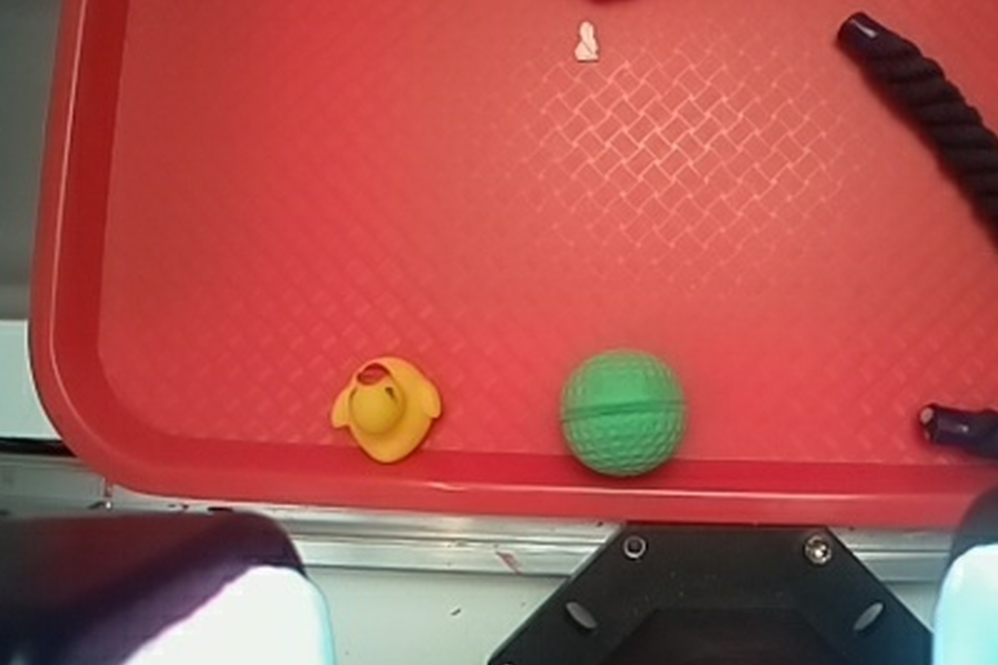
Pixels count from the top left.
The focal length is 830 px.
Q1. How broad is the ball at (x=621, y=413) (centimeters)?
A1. Approximately 3.9 centimeters.

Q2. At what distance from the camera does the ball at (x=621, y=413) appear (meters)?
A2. Approximately 0.261 meters.

